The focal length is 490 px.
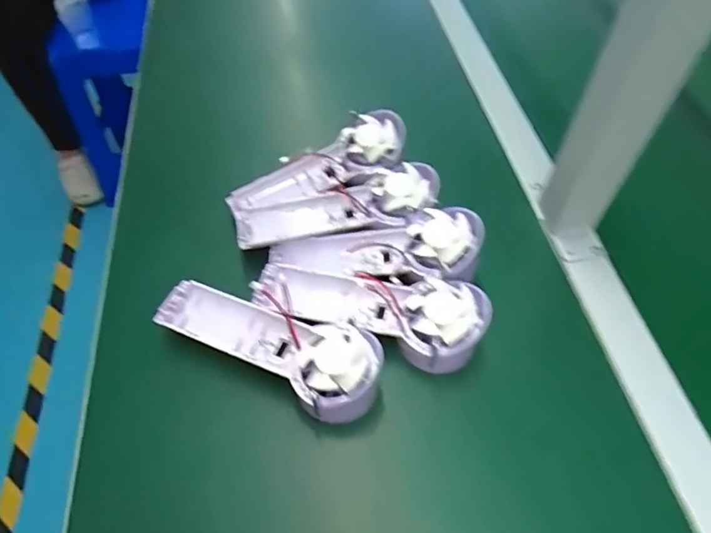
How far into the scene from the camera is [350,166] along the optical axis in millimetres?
461

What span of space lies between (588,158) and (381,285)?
19.1cm

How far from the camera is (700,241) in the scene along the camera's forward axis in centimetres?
45.4

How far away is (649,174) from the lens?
0.458 m

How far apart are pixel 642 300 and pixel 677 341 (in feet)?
0.166

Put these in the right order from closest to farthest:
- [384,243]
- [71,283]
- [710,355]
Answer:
[384,243]
[710,355]
[71,283]

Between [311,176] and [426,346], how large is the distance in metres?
0.209

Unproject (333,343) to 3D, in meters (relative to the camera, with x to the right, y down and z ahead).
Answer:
(-0.016, 0.055, 0.345)

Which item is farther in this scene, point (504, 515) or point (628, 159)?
point (504, 515)

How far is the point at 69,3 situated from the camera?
1281 mm

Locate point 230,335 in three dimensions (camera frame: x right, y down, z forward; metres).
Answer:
(-0.094, 0.052, 0.366)

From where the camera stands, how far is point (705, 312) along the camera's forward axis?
0.455 meters

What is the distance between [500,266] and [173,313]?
30.0cm

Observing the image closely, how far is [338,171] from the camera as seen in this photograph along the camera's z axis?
46.7 cm

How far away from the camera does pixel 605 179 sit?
0.396m

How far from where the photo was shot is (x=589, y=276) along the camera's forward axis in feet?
1.386

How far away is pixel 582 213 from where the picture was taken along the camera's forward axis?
0.425 meters

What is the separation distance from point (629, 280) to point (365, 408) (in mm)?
297

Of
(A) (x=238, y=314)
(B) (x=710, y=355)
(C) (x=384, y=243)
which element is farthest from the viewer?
(B) (x=710, y=355)

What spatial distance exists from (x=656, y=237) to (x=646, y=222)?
1.8 cm

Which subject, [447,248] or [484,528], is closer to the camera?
[447,248]

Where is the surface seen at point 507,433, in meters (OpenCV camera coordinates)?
(0.147, 0.161, 0.468)
